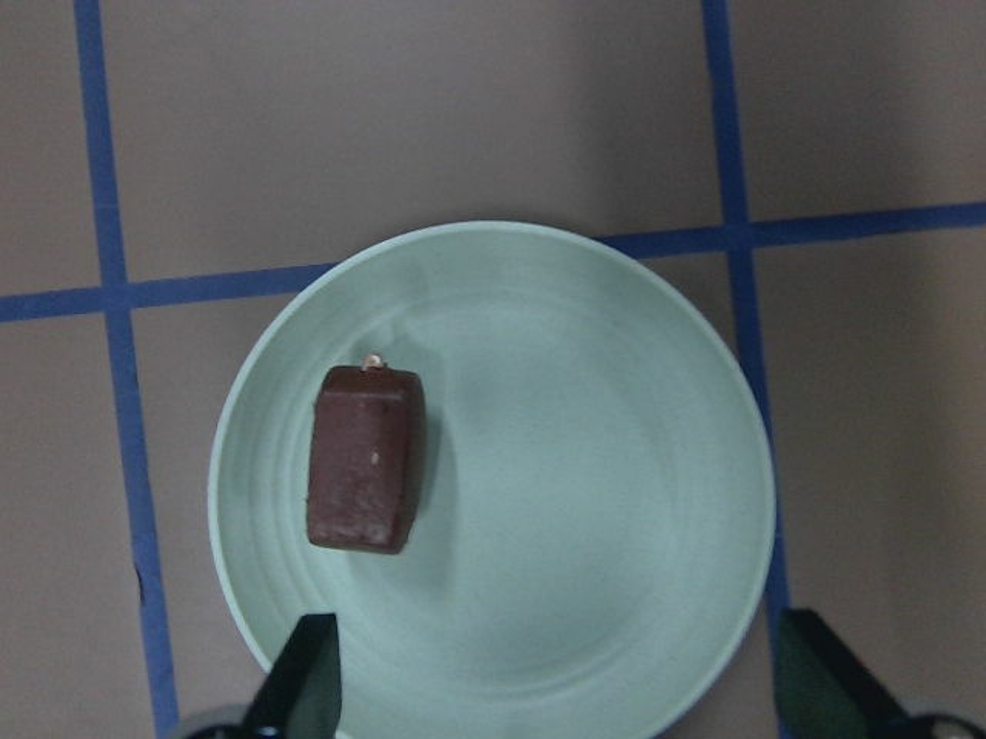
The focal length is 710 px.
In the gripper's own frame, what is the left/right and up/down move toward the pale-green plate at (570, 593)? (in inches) 0.6 inches to the right, then 1.5 inches down
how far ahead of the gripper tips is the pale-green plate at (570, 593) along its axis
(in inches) Roughly 4.3 inches
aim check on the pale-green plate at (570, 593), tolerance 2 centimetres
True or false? False
